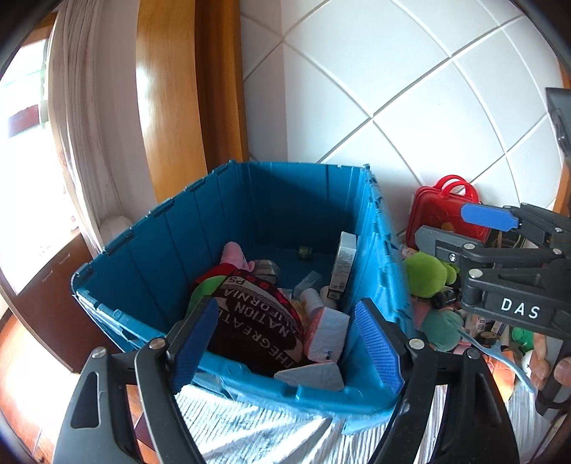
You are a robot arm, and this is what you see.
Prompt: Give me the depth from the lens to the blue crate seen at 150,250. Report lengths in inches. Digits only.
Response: 13.1

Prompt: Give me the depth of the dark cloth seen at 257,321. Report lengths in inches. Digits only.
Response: 13.3

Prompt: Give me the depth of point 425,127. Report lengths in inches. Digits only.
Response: 21.7

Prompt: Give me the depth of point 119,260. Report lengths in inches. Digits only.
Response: 10.5

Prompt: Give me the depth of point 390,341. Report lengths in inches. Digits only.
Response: 3.0

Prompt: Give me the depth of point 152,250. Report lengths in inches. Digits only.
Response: 13.3

